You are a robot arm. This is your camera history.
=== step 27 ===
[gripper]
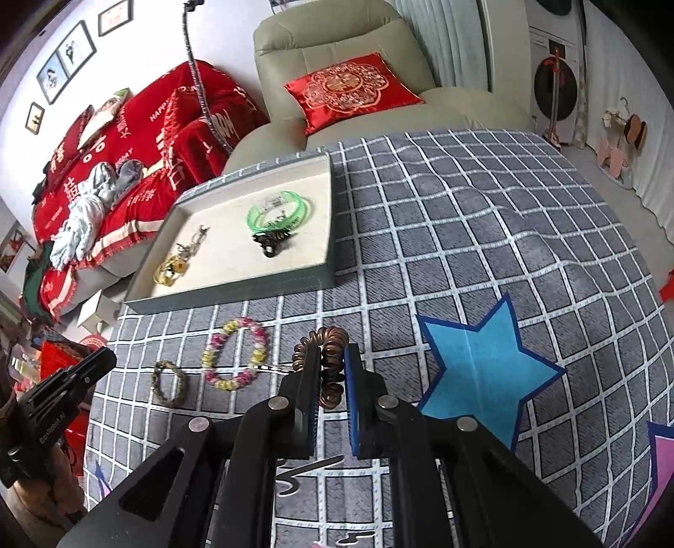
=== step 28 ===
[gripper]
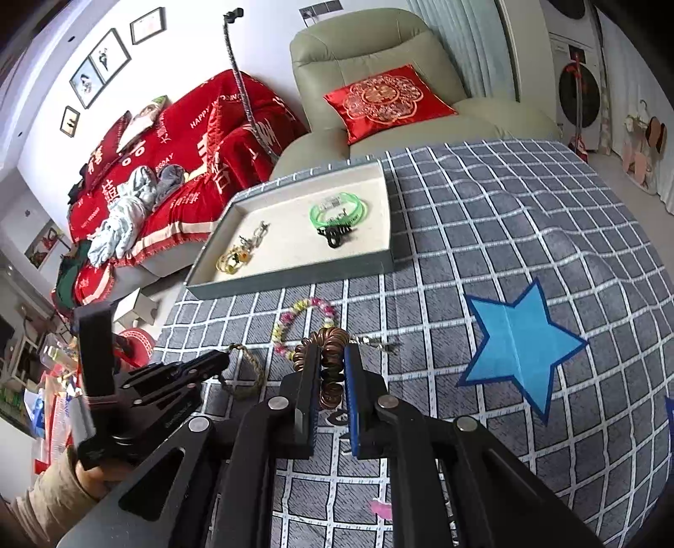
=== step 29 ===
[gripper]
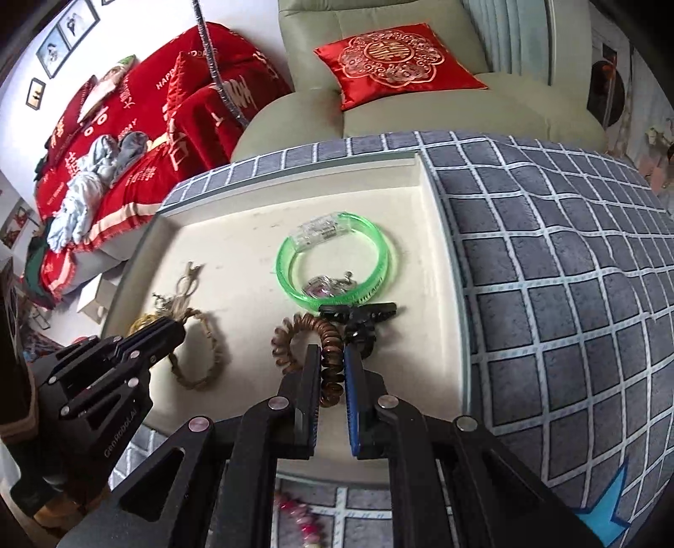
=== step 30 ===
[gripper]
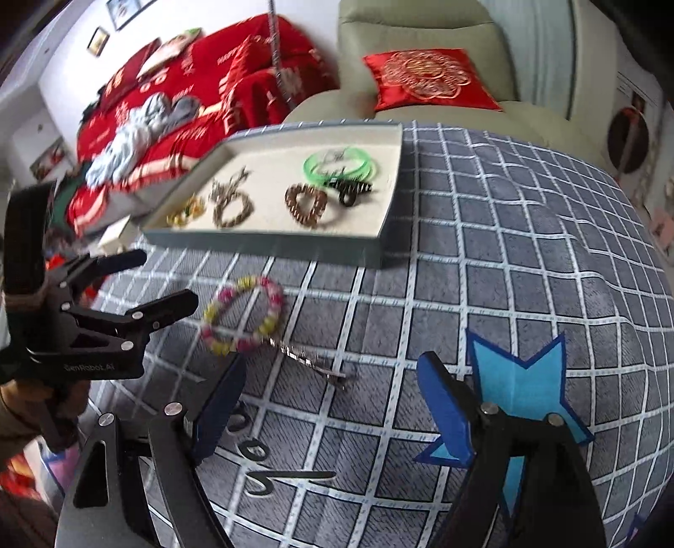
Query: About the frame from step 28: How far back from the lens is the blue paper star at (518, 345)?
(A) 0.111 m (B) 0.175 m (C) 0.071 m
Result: (B)
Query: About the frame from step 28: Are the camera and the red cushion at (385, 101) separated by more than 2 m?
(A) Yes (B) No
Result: (B)
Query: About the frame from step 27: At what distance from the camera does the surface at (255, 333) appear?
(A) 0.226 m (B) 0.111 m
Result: (A)
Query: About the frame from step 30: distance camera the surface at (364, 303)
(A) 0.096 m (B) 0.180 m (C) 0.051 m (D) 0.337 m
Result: (B)
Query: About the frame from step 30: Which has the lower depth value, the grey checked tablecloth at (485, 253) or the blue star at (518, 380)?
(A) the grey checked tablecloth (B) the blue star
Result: (B)
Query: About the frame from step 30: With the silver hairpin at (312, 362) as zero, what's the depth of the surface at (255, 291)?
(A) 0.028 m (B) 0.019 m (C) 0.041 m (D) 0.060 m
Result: (C)
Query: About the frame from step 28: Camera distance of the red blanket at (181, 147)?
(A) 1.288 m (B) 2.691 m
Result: (A)
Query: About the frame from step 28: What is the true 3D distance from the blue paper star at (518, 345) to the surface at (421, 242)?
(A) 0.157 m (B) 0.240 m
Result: (A)
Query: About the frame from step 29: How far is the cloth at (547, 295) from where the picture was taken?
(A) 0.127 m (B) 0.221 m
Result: (A)
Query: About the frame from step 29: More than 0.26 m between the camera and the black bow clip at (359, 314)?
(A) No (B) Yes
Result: (A)
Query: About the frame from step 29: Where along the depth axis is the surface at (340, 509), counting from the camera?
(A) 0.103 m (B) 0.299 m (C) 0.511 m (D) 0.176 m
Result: (A)
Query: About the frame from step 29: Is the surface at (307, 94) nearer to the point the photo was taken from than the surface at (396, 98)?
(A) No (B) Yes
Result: (A)
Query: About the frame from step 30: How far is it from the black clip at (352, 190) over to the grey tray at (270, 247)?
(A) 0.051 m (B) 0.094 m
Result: (B)
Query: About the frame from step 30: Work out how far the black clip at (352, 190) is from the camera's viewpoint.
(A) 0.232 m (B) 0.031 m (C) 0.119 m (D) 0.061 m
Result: (A)
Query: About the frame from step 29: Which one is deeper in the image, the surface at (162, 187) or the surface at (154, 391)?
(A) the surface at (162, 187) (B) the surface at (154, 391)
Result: (A)
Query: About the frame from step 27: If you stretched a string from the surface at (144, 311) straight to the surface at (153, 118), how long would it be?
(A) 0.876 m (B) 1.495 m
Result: (B)
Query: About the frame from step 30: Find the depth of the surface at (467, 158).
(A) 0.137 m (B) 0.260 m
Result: (B)
